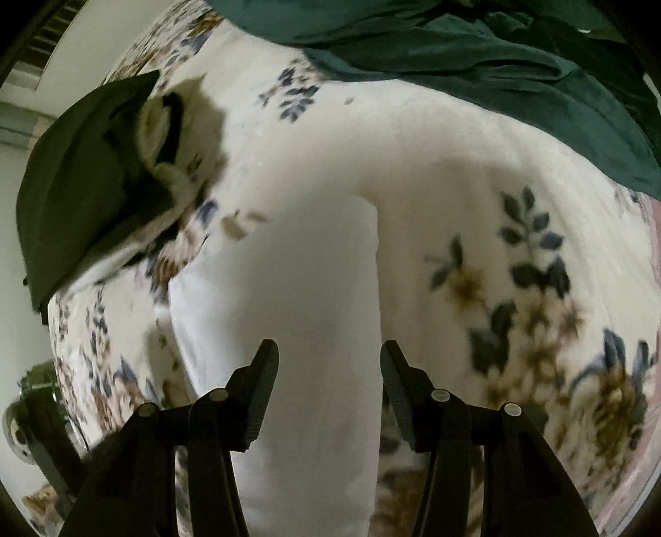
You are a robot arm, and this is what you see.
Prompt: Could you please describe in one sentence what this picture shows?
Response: A black two-fingered gripper is held over a folded white cloth on a cream floral bedspread, with dark fabric items lying nearby.

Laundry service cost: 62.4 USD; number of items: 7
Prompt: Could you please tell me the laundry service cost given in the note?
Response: 62.4 USD

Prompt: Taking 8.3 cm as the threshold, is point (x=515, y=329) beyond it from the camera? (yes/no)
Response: Yes

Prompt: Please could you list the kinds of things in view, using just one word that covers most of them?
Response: Fabrics

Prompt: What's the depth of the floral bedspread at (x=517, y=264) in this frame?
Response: 14.4 cm

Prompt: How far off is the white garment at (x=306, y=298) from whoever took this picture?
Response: 19.1 cm

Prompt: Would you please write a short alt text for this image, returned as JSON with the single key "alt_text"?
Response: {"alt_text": "Black gripper jaws above white fabric on a flower-patterned bed cover, with dark green cloth at the top"}

